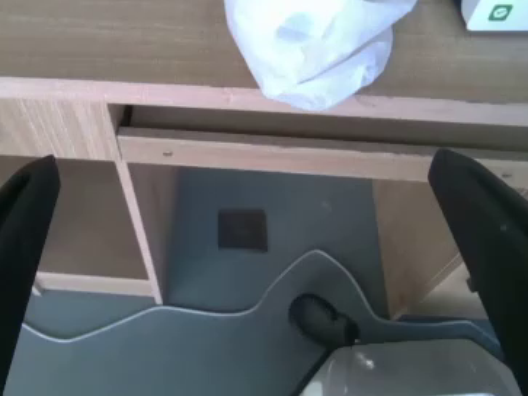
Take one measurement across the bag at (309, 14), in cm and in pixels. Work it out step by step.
Physical size ≈ 15.4 cm
Opposite edges: (227, 14), (403, 14)
Size in the image = 403 − 227 = 176 px
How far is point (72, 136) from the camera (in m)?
0.55
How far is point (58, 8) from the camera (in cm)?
51.3
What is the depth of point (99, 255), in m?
1.00
